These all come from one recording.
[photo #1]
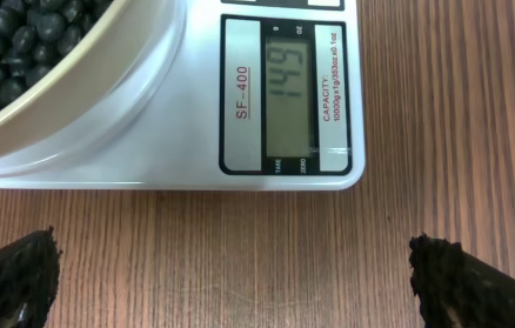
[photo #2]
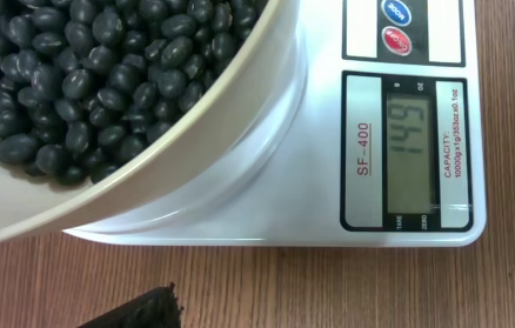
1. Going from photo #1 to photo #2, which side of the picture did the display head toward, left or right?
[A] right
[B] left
[A] right
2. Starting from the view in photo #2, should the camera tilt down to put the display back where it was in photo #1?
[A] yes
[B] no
[A] yes
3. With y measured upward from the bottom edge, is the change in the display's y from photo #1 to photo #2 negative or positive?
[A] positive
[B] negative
[B] negative
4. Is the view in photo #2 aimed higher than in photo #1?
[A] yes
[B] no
[A] yes
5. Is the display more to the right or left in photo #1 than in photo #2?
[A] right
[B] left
[B] left
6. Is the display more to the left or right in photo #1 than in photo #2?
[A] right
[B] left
[B] left
